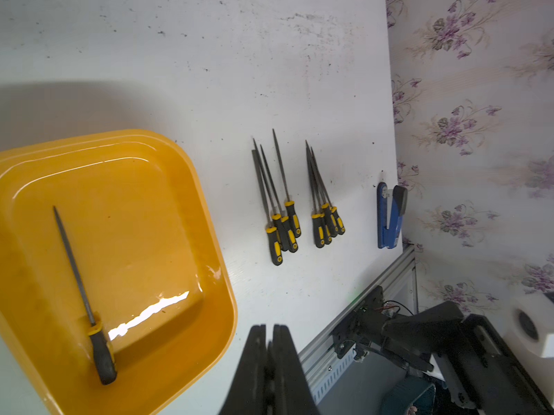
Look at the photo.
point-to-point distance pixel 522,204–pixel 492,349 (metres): 0.506
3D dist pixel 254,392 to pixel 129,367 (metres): 0.285
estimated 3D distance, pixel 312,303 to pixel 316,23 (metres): 0.494
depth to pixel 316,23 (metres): 0.418
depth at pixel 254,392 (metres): 0.062
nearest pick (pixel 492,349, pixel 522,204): pixel 492,349
